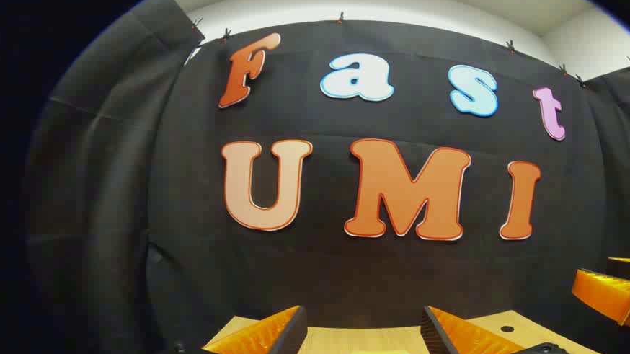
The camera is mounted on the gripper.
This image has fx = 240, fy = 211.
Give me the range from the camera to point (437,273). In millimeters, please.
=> 589 millimeters
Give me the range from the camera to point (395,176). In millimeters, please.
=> 642 millimeters
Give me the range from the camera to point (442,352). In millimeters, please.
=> 70 millimeters
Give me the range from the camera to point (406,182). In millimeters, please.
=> 633 millimeters
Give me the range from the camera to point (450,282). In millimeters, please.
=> 573 millimeters
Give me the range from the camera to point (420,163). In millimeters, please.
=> 641 millimeters
